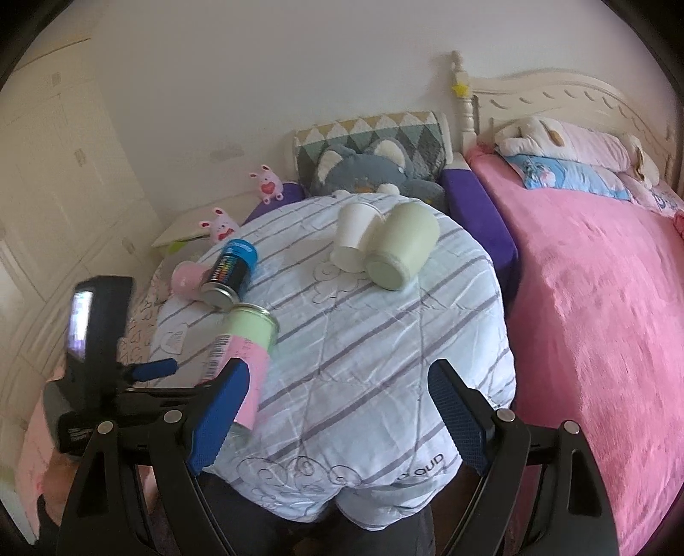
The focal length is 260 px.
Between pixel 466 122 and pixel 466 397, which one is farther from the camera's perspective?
pixel 466 122

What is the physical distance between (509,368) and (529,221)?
0.55 metres

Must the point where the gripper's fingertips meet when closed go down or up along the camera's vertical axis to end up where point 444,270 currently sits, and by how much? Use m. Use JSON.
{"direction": "up", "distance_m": 0.067}

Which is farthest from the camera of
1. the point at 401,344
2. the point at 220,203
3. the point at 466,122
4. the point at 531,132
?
the point at 220,203

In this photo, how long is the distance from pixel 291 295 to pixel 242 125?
1323 mm

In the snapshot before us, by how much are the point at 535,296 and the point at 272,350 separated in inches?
22.56

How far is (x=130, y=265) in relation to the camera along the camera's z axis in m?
1.55

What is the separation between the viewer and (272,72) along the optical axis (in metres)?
0.94

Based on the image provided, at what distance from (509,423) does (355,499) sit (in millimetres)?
314

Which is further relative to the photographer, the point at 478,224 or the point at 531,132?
the point at 531,132

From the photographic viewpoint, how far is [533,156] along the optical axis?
72.0 centimetres

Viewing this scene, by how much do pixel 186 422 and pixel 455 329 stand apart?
26.3cm

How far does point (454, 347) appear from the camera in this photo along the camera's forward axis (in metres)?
0.25

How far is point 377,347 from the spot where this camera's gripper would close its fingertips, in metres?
0.15

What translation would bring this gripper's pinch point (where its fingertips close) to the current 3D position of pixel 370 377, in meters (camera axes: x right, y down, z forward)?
(0.032, 0.046, 0.119)

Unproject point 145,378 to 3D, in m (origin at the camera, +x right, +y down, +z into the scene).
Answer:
(-0.193, 0.085, 0.204)

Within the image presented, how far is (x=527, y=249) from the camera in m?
0.53

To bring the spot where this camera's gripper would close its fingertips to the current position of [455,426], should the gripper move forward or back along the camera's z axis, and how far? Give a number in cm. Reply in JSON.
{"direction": "back", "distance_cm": 4.8}

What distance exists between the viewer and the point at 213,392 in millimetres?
86

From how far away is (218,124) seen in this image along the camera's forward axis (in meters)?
1.19

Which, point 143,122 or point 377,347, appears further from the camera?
point 143,122

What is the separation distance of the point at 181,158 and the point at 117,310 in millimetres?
1803

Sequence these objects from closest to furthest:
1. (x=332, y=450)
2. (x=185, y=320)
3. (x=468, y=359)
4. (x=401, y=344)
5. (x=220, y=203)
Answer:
(x=332, y=450) < (x=468, y=359) < (x=401, y=344) < (x=185, y=320) < (x=220, y=203)

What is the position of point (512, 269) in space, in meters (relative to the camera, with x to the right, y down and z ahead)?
(0.450, -0.062, 0.568)

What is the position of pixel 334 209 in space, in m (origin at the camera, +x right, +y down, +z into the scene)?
(-0.004, -0.170, 0.521)

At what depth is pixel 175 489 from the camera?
0.04 metres

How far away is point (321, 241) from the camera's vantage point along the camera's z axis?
449mm
